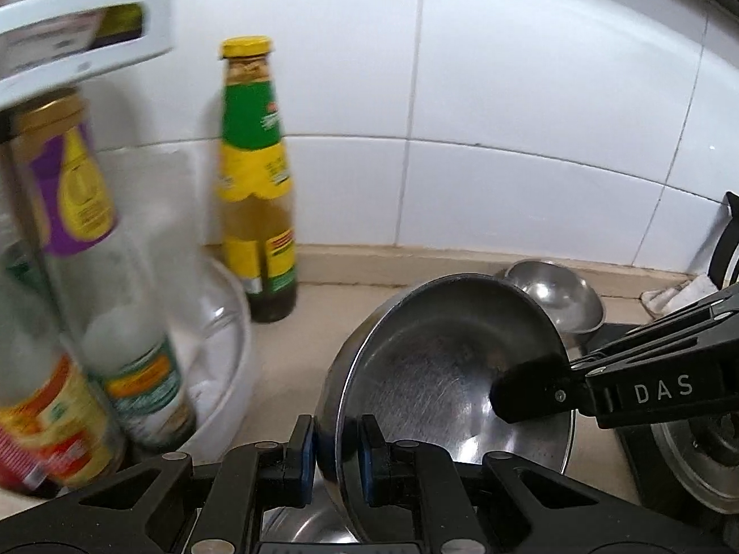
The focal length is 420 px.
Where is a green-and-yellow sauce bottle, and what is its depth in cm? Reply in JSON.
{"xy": [257, 187], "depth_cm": 32.0}
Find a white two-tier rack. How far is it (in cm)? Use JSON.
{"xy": [91, 62], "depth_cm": 12.6}
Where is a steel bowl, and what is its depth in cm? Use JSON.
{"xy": [444, 375], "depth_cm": 17.2}
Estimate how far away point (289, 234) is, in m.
0.373
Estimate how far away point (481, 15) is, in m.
0.282
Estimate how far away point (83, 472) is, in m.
0.216
